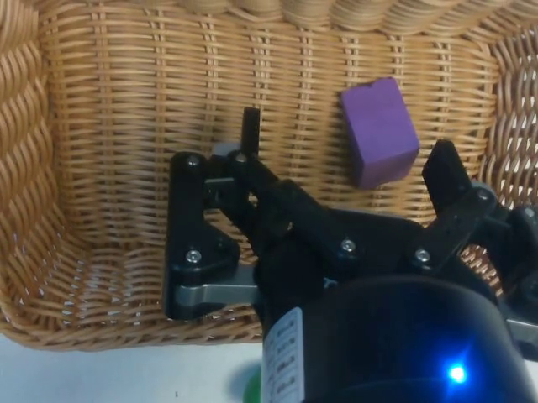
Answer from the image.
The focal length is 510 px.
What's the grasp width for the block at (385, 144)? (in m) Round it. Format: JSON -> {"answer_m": 0.03}
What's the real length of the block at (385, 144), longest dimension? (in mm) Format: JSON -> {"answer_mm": 54}
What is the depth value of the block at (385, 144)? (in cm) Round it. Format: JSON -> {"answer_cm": 26}
